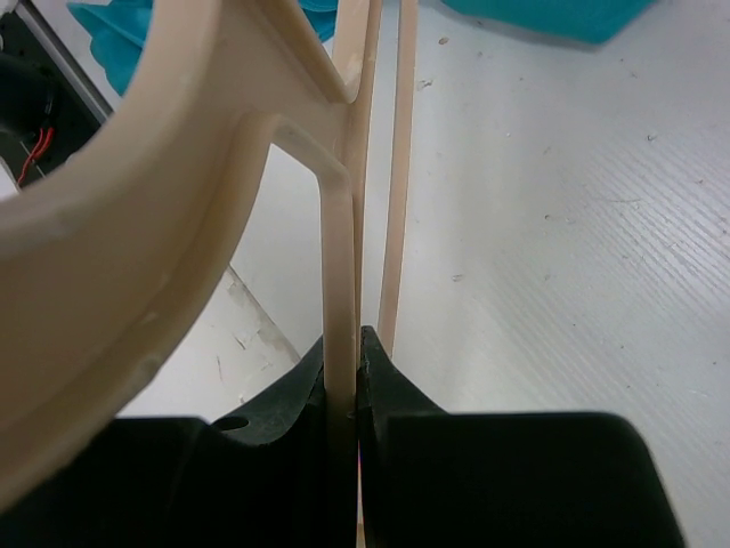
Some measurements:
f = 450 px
Out of the spot at pixel (695, 413) and the spot at pixel (376, 232), the one further from the camera is the spot at pixel (376, 232).
A string stretched from the spot at pixel (376, 232) to the spot at pixel (75, 146) would measure 289 mm.
The spot at pixel (261, 212) and the spot at pixel (695, 413) sit about 280 mm from each other.
From where the picture was taken, the spot at pixel (496, 160) is about 259 mm away.
The picture puts the spot at pixel (75, 146) at a depth of 384 mm.
Of the spot at pixel (261, 212) and the spot at pixel (689, 85), the one with the larger depth is the spot at pixel (261, 212).
Between the spot at pixel (496, 160) and the spot at pixel (389, 151), the distance is 66 mm.
The z-distance from the camera to the spot at pixel (389, 151) is 283 mm.
